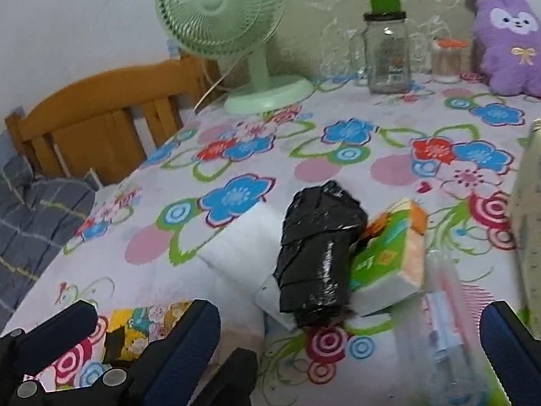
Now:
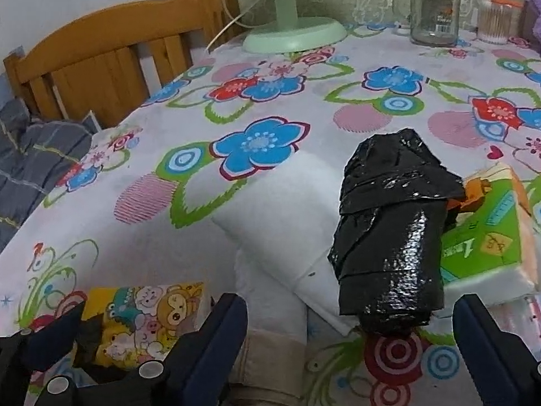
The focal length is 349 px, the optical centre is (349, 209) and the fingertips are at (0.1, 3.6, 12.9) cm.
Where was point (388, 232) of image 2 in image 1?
[308, 255]
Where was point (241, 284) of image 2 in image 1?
[219, 299]
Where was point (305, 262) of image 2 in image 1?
[259, 280]
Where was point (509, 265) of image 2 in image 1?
[392, 271]
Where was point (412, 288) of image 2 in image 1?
[324, 291]
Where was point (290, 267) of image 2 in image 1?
[249, 284]
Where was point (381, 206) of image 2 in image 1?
[304, 237]
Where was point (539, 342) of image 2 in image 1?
[428, 328]
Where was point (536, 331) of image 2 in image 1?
[427, 320]
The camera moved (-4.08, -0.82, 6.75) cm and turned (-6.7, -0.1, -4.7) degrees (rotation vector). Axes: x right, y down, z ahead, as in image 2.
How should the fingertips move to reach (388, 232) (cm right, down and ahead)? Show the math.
Match in image 1: (308, 255)
Lens distortion: small
Without the rotation = (308, 255) rotated by (6.7, 0.1, 4.7) degrees = (307, 211)
Disparity in x = 307 - 388 = -81 px
Pixels from centre = 307 - 349 = -42 px
Depth = (focal length * move right - pixels from centre * move ahead) / disparity = (349 * (-4.08) - (-42) * 6.75) / (-81) = (-1423.92 - (-283.5)) / (-81) = -1140.42 / (-81) = 14.1 cm
Right of the camera = (x - centre x) * depth / focal length = (388 - 349) * 14.1 / 349 = 1.6 cm
Down from the camera = (y - centre y) * depth / focal length = (232 - 209) * 14.1 / 349 = 0.9 cm
From the fingertips = (right, down, depth) - fingertips = (1.6, 0.9, 14.1) - (0.1, 3.6, 12.9) = (1.5, -2.7, 1.2) cm
Between the fingers? no
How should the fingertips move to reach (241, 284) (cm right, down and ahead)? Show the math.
Match in image 1: (219, 299)
Lens distortion: too large to triangulate
Depth by eye ~ 16.0 cm
Right of the camera ~ -5.2 cm
Down from the camera ~ 3.6 cm
From the fingertips = (right, down, depth) - fingertips = (-5.2, 3.6, 16.0) - (0.1, 3.6, 12.9) = (-5.3, 0.0, 3.1) cm
Between the fingers? no
